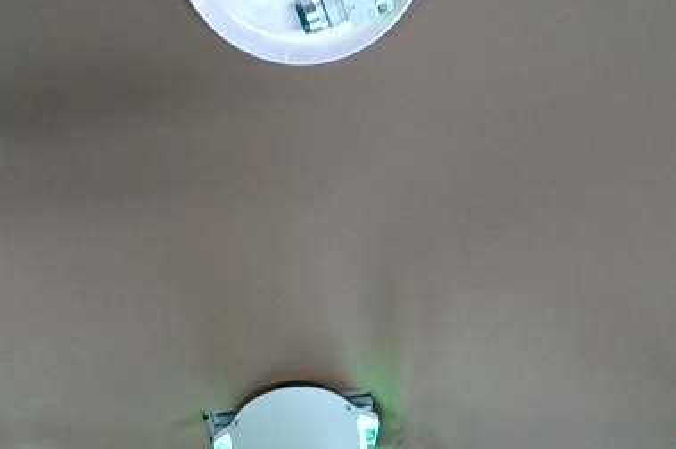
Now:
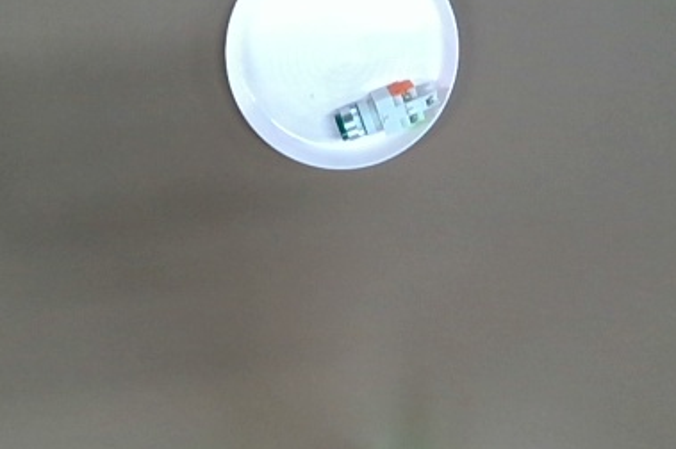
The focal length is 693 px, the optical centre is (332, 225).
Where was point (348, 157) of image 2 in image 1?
[311, 52]
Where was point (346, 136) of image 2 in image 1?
[309, 28]
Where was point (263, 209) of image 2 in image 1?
[221, 108]
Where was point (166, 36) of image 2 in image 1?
out of view
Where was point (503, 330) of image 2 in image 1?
[474, 225]
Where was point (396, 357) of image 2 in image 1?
[365, 254]
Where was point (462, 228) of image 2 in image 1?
[434, 124]
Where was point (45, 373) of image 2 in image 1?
[3, 282]
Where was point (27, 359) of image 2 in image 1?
out of view
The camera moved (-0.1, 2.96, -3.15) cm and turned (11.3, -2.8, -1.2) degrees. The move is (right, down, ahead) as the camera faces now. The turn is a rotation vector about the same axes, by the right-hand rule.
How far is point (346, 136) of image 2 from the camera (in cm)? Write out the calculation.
Match in image 1: (309, 28)
Lens distortion: small
Corrected for the turn = (309, 28) rotated by (-11.3, 2.8, 1.2) degrees = (346, 170)
Parallax in y = 170 − 136 = 34 px
Pixels from centre = 170 − 225 = -55 px
Depth = (focal length × move down − pixels from centre × move ahead) / parallax = (693 × 2.96 − (-55) × (-3.15)) / 34 = (2051.28 − 173.25) / 34 = 1878.03 / 34 = 55.2 cm
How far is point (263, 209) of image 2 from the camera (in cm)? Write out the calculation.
Match in image 1: (221, 108)
Lens distortion: small
Corrected for the turn = (221, 108) rotated by (-11.3, 2.8, 1.2) degrees = (258, 244)
Parallax in y = 244 − 209 = 35 px
Pixels from centre = 244 − 225 = 19 px
Depth = (focal length × move down − pixels from centre × move ahead) / parallax = (693 × 2.96 − 19 × (-3.15)) / 35 = (2051.28 − (-59.85)) / 35 = 2111.13 / 35 = 60.3 cm
